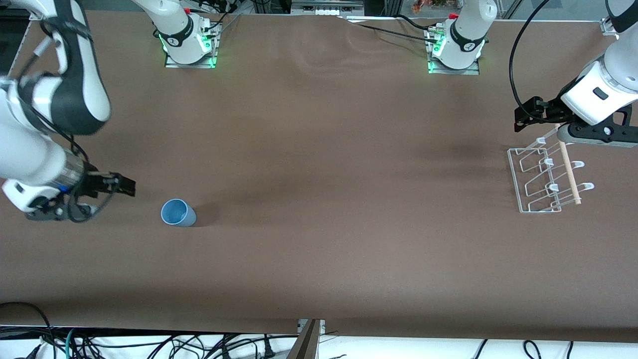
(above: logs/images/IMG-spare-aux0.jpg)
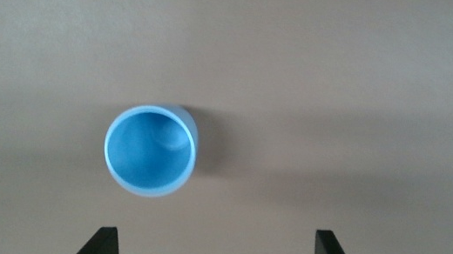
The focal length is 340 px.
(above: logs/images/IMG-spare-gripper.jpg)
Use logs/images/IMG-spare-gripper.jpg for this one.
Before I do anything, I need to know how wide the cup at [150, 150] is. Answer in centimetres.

8.1 cm.

